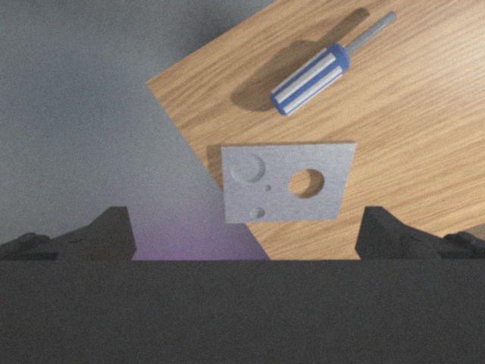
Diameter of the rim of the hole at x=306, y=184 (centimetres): 4
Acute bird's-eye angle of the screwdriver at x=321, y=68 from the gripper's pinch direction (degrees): 39
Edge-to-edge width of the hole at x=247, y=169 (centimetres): 4
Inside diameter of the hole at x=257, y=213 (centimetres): 2
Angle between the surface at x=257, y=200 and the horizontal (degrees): 0
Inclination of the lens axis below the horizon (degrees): 57
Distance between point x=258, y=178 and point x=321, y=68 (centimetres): 13
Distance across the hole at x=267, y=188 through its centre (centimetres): 1
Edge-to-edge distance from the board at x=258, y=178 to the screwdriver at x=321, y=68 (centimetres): 3
